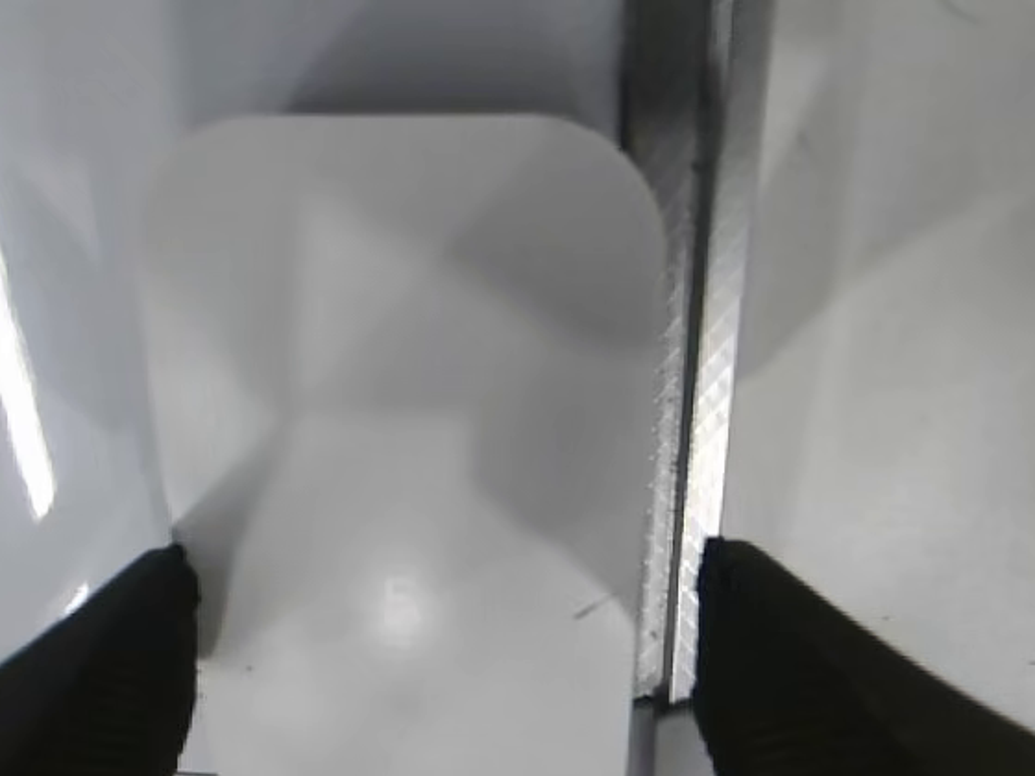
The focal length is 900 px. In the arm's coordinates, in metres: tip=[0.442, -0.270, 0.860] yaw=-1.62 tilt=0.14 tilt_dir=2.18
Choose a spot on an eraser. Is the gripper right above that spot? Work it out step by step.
Eraser: pixel (407, 499)
Going straight down, the gripper lands at: (439, 600)
Gap right in the image ≈ -0.004 m
Gap up in the image ≈ 0.017 m
Image right, in the arm's axes = (cos(yaw), sin(yaw)) = (cos(-1.62), sin(-1.62)) = (-0.049, -0.999)
Image up, in the arm's axes = (-sin(yaw), cos(yaw)) = (0.999, -0.049)
Move = gap right × image right + gap up × image up = -0.004 × (-0.049, -0.999) + 0.017 × (0.999, -0.049) = (0.017, 0.003) m
New position = tip + move = (0.442, -0.270) + (0.017, 0.003) = (0.459, -0.267) m
Length of the move = √(0.017² + 0.003²) = 0.017 m
Lined up (within 0.02 m)? 0.017 < 0.02, so yes
